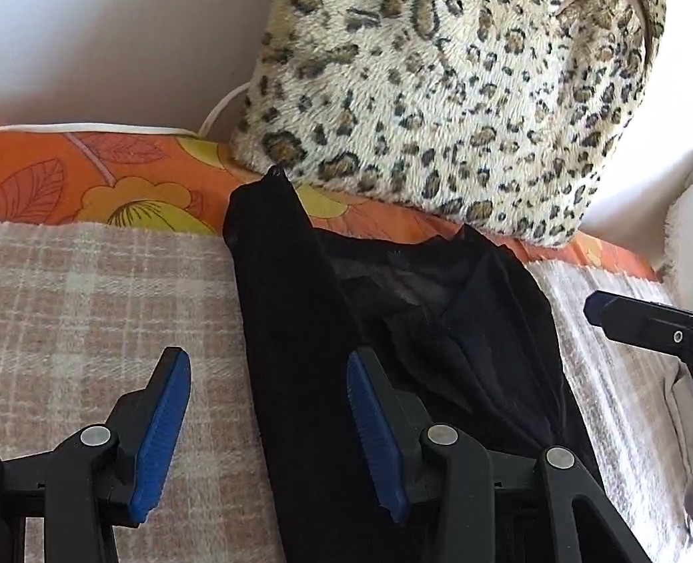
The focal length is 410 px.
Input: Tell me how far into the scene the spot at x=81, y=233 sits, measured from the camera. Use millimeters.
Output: Approximately 156 millimeters
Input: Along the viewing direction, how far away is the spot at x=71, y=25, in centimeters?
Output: Approximately 19.9 centimeters
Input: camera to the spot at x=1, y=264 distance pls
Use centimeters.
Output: Approximately 12.9 centimeters
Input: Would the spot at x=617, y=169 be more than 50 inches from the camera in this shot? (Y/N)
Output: N
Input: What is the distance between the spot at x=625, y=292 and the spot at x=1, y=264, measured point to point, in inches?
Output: Approximately 23.2 inches
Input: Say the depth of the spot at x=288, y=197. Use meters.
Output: Approximately 0.185 meters
